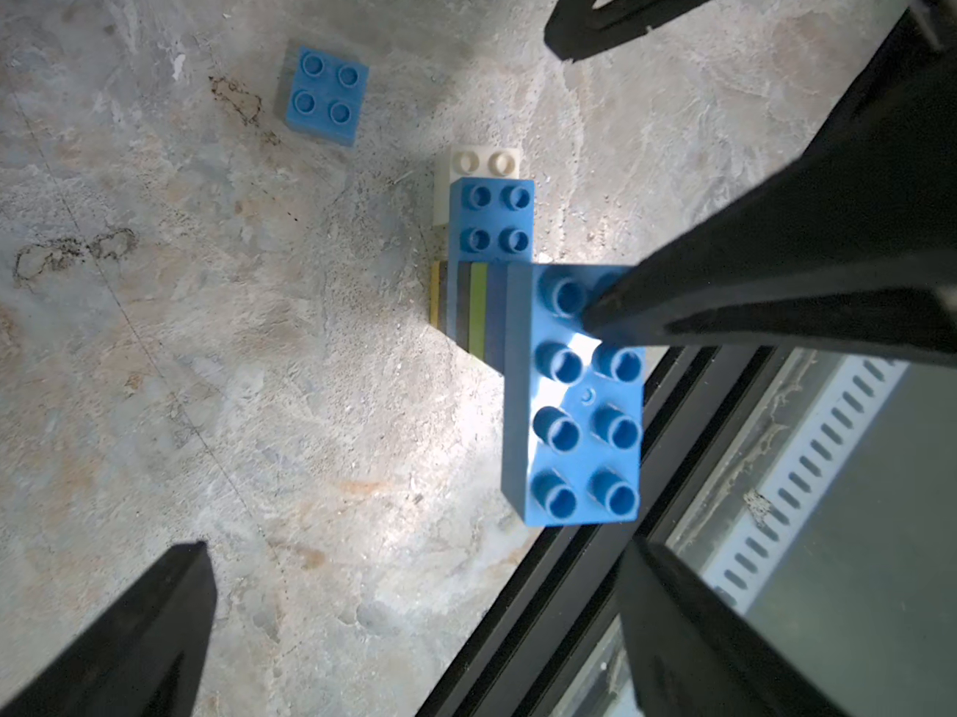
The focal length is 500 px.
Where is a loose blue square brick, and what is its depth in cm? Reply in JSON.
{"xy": [327, 97], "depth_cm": 22.3}
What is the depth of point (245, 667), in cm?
25.4
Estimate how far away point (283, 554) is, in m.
0.253
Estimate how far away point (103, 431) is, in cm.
23.7
